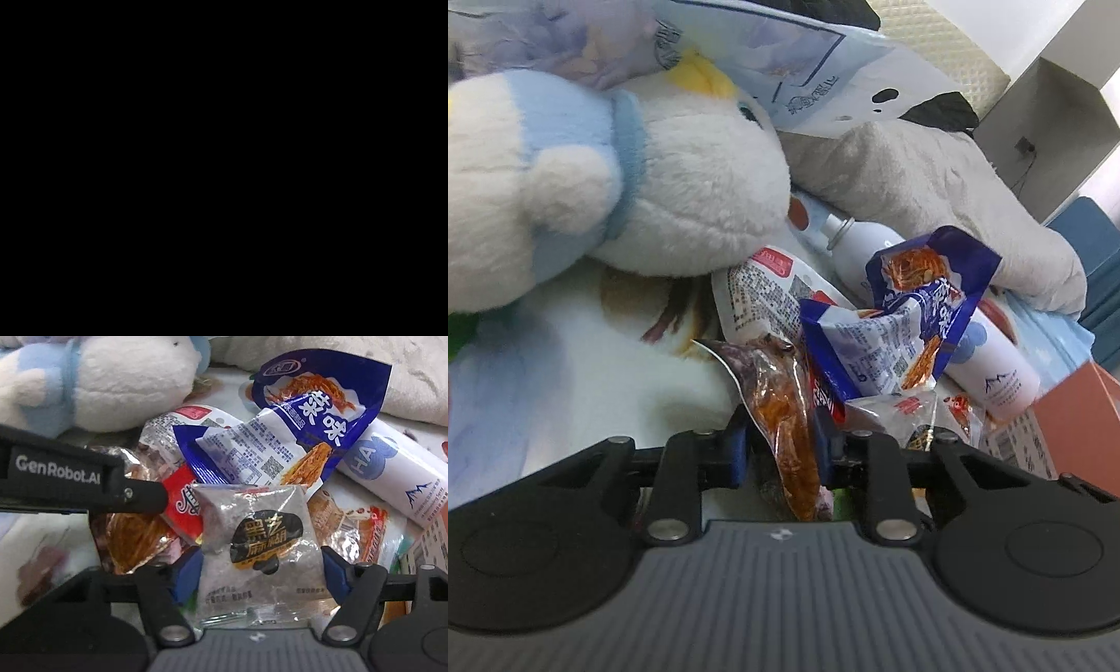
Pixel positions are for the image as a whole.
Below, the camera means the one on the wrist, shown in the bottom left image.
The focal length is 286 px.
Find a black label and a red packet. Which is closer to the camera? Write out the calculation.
Black label: pixel (257, 537), depth ≈ 14.1 cm
Red packet: pixel (182, 503), depth ≈ 17.0 cm
Compare the depths: 14.1 < 17.0
Answer: black label
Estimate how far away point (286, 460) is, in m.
0.200
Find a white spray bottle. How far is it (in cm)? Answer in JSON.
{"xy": [399, 476], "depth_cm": 21.4}
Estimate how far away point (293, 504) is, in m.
0.154
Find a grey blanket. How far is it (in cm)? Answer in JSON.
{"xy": [408, 353], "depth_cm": 38.2}
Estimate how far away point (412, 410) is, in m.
0.333
